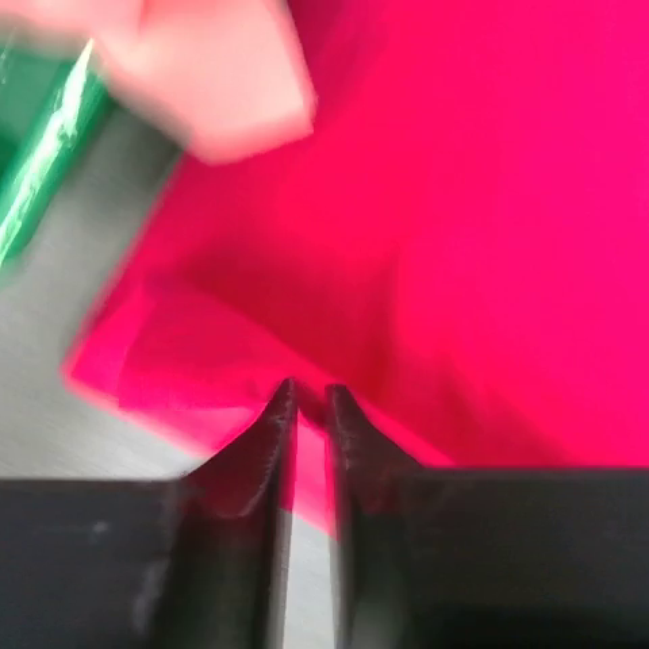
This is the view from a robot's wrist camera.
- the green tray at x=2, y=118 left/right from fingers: 11.2 cm to the left
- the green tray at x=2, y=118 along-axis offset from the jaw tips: 9.8 cm
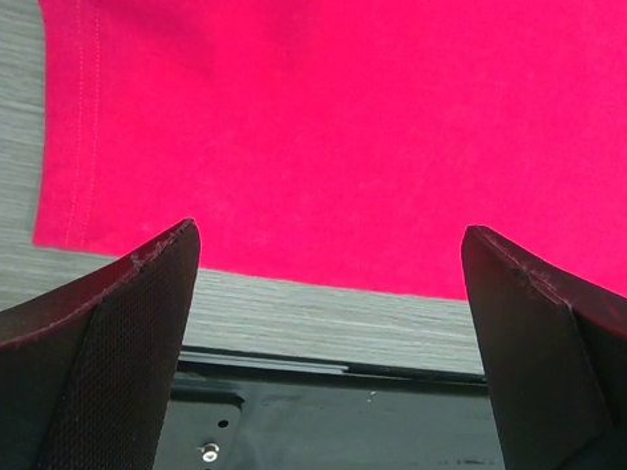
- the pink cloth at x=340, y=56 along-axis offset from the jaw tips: 12.4 cm
